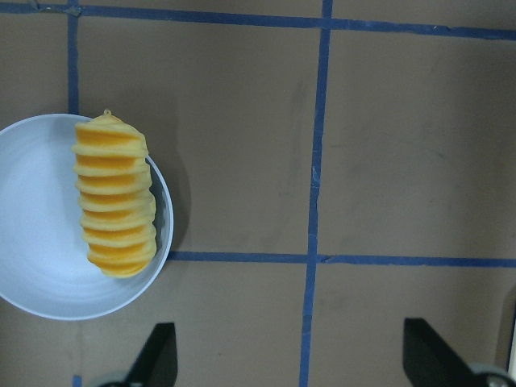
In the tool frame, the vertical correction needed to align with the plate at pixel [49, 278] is 2.2 in down.
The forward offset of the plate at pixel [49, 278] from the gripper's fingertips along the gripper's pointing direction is 8.7 in.
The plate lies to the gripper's left.
